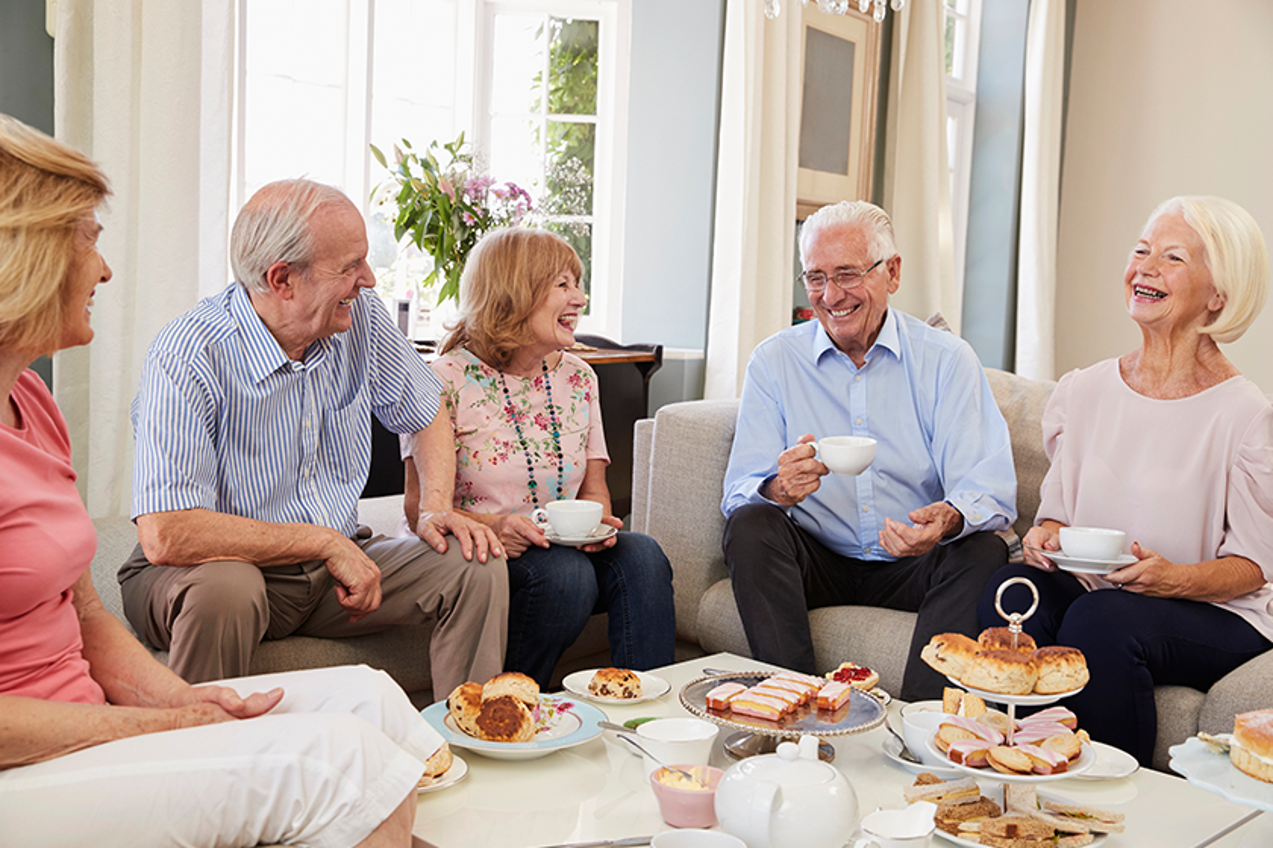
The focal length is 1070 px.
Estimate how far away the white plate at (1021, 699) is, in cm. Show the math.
Opposite edges: (946, 678), (1080, 691)
True span: about 14.3 cm
Span in pixels = sqrt((1080 - 946)^2 + (691 - 678)^2) = 135 px
Distance = focal length * true span / span in pixels = 1070 * 14.3 / 135 = 113.3 cm
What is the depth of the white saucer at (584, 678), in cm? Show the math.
Opposite edges: (561, 684), (670, 688)
True span: about 16.2 cm
Span in pixels = sqrt((670 - 561)^2 + (688 - 684)^2) = 109 px
Distance = focal length * true span / span in pixels = 1070 * 16.2 / 109 = 159.0 cm
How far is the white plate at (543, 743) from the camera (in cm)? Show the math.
Opposite edges: (434, 728), (607, 716)
True span: about 22.2 cm
Span in pixels = sqrt((607 - 434)^2 + (728 - 716)^2) = 173 px
Distance = focal length * true span / span in pixels = 1070 * 22.2 / 173 = 137.3 cm
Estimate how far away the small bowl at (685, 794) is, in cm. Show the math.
Opposite edges: (649, 776), (722, 775)
True span: about 7.9 cm
Span in pixels = sqrt((722 - 649)^2 + (776 - 775)^2) = 73 px
Distance = focal length * true span / span in pixels = 1070 * 7.9 / 73 = 115.8 cm
